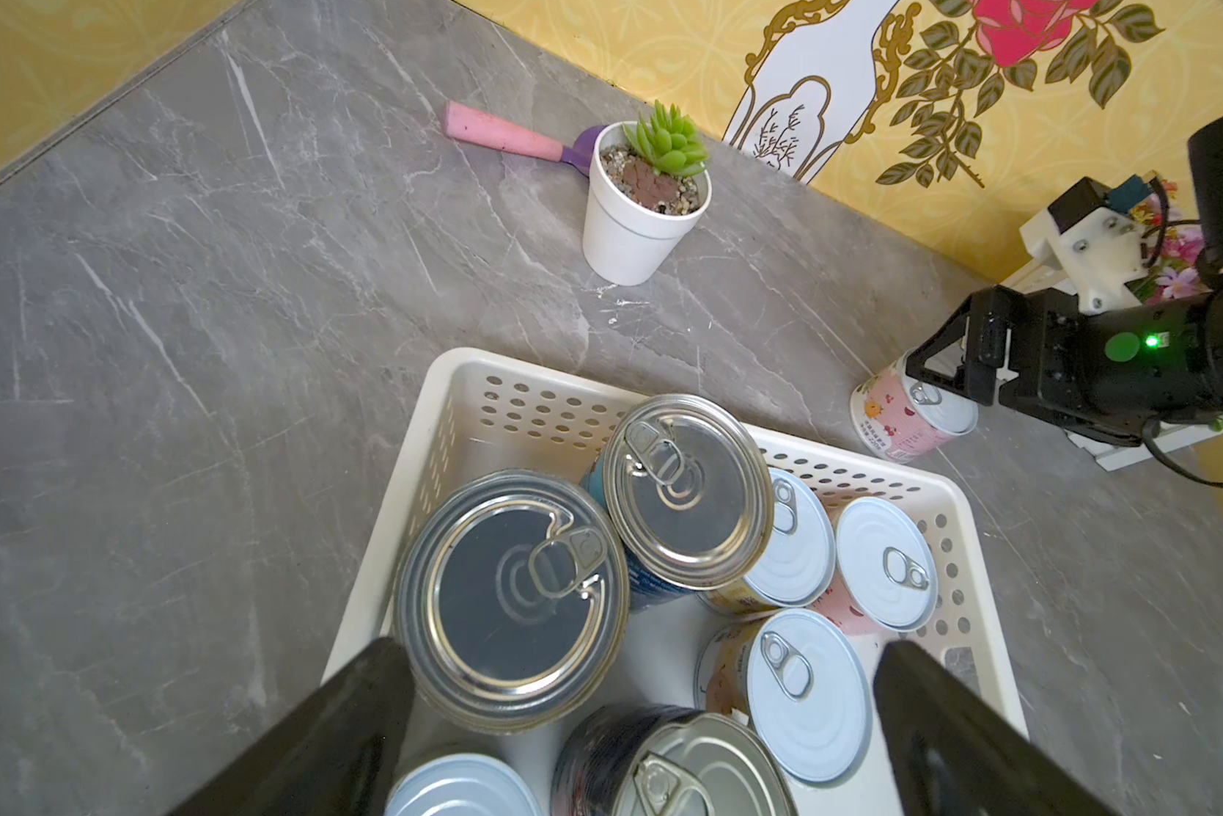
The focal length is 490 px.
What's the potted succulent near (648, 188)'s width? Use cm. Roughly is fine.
9 centimetres wide.
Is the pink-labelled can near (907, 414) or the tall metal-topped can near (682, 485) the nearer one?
Should be the tall metal-topped can.
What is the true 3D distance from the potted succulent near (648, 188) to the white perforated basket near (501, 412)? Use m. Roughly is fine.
About 0.19 metres, straight-line.
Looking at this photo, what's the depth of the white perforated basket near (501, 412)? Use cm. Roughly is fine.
Close to 28 centimetres.
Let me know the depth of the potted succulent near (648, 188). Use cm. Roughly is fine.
It's about 36 centimetres away.
